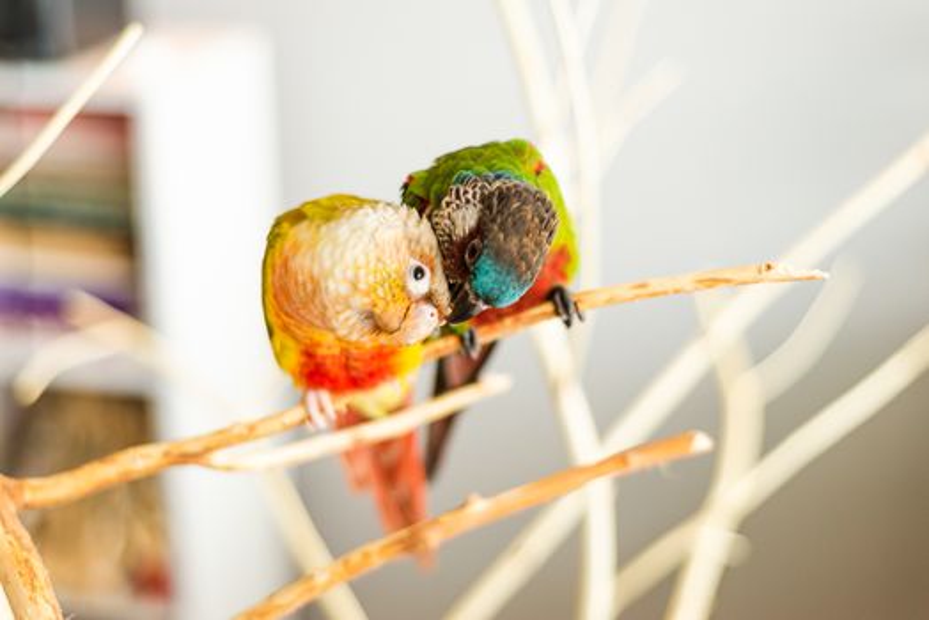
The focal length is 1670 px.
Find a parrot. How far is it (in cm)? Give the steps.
Pixel: (493, 250)
Endpoints: (429, 477), (507, 140)
Span in the image = sqrt((507 - 429)^2 + (477 - 140)^2) = 346 px
Actual span ≈ 18.0 cm
Distance = focal length * actual span / span in the image = 1670 * 18.0 / 346 = 86.9 cm
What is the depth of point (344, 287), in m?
0.806
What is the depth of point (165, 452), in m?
1.143
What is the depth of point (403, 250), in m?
0.792
